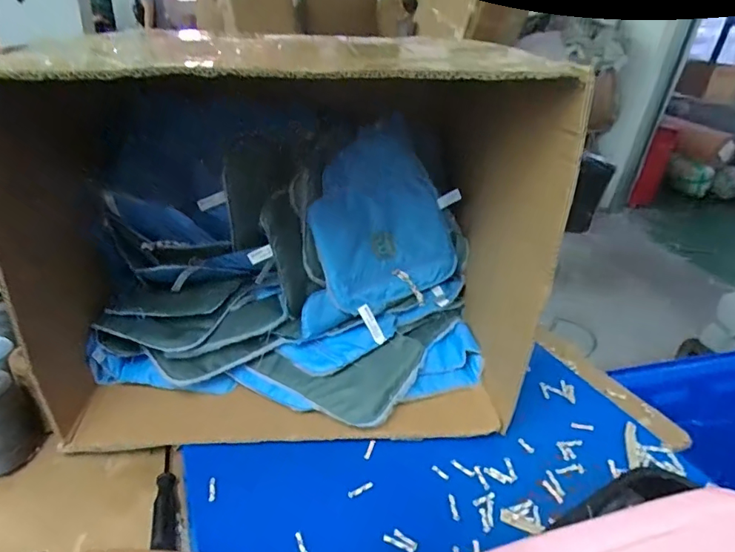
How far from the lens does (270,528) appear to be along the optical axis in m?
0.484

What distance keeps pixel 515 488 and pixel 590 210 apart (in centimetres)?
228.8

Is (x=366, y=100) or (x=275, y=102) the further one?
(x=366, y=100)

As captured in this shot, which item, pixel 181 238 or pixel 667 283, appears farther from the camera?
pixel 667 283

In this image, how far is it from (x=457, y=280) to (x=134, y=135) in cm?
50.3

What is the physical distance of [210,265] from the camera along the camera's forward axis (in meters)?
0.680

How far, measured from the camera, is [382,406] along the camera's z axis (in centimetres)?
60.1

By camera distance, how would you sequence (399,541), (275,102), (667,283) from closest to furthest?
1. (399,541)
2. (275,102)
3. (667,283)

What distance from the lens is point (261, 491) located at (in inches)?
20.20

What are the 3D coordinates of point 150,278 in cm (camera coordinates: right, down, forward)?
(-28.9, 0.3, 62.0)

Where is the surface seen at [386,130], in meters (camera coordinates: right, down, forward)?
(0.028, -0.226, 0.761)

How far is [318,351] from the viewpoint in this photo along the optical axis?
66.1 cm

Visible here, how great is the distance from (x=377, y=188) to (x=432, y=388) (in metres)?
0.302

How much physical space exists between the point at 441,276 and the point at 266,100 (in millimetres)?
360

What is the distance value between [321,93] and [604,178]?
2167 mm

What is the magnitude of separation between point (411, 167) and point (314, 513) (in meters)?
0.510

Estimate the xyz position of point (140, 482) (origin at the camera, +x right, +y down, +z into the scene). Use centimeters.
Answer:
(-25.9, 23.5, 53.0)

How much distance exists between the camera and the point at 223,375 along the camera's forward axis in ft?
2.044

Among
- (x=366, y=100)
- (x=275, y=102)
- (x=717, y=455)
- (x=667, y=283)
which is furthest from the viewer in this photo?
(x=667, y=283)

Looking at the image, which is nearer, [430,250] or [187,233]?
[187,233]

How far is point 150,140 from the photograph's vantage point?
0.592 metres

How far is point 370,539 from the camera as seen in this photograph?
1.611ft

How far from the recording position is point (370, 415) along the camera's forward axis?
592 mm
